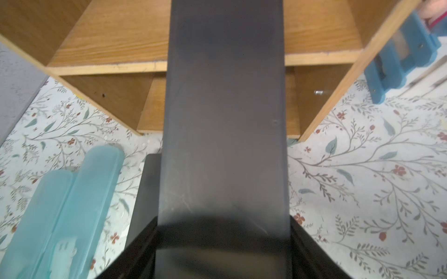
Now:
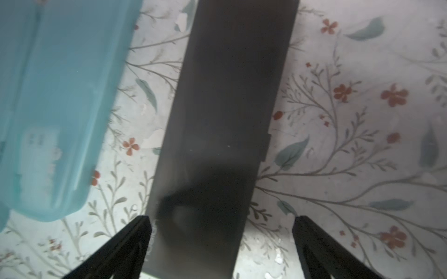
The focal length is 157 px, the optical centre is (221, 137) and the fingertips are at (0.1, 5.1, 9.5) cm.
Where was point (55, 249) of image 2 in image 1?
out of view
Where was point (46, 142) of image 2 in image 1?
[68, 246]
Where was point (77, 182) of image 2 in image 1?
[82, 268]
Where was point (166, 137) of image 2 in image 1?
[130, 228]
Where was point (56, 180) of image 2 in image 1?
[71, 269]
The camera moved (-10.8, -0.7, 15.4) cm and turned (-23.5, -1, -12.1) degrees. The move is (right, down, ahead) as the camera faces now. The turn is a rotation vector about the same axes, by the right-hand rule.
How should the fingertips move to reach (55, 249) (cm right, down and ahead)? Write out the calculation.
Match in image 1: out of view, so can't triangulate
Estimated depth ≈ 14.6 cm
Right of the camera ≈ -15.5 cm
Down from the camera ≈ 9.8 cm
Offset = (right, down, depth) - fingertips = (-15.5, 9.8, 14.6) - (0.1, 5.1, 9.5) = (-15.6, 4.7, 5.1) cm
Between the fingers? no
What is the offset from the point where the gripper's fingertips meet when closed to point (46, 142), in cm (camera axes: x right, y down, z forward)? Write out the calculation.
Match in image 1: (68, 246)
Lens distortion: small
Without the rotation = (68, 246) rotated by (23.5, 1, 12.1) degrees = (82, 140)
Disparity in x = 82 - 46 = 36 px
Pixels from centre = 82 - 221 = -139 px
Depth = (focal length * move right - pixels from centre * move ahead) / disparity = (157 * (-10.8) - (-139) * 15.4) / 36 = (-1695.6 - (-2140.6)) / 36 = 445 / 36 = 12.4 cm
Right of the camera = (x - centre x) * depth / focal length = (46 - 221) * 12.4 / 157 = -13.8 cm
Down from the camera = (y - centre y) * depth / focal length = (142 - 137) * 12.4 / 157 = 0.4 cm
Offset = (right, down, depth) - fingertips = (-13.8, 0.4, 12.4) - (0.1, 5.1, 9.5) = (-13.9, -4.7, 2.9) cm
Between the fingers? no
